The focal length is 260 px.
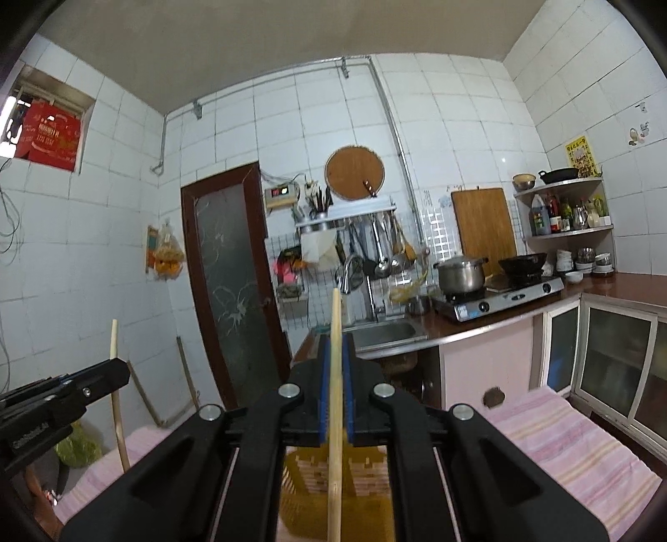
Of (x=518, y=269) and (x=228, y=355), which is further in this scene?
(x=228, y=355)

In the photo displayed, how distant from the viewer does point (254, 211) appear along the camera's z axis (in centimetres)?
158.6

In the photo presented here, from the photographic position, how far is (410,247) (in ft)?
4.75

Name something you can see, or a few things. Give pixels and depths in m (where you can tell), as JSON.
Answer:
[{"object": "yellow slotted basket", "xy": [367, 471], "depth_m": 0.256}, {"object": "cloth-covered table", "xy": [562, 450]}]

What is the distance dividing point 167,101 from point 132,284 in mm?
1508

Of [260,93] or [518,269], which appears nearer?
[518,269]

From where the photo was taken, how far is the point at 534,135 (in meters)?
1.42

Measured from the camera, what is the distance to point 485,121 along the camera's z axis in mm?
1454

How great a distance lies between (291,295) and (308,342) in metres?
0.29

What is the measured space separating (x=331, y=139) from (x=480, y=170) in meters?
1.05

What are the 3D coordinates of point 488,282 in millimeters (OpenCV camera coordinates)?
(893, 53, 1301)

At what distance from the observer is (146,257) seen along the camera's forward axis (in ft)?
4.76

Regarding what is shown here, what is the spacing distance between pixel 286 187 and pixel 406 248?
0.82 meters

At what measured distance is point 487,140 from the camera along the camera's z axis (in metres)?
1.46

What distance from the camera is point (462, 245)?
4.855 feet

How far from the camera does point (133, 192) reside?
4.381 ft

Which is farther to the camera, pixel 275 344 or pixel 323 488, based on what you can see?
pixel 275 344

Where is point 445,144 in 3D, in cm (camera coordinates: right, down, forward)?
(75.6, -88.3, 148.4)
